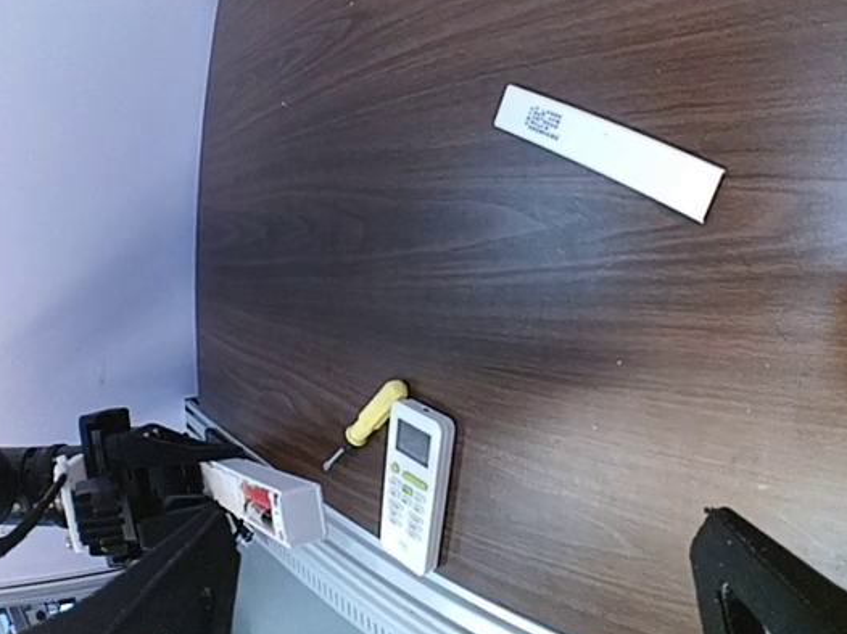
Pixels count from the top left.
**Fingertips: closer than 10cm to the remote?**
no

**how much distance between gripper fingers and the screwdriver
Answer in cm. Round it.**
32cm

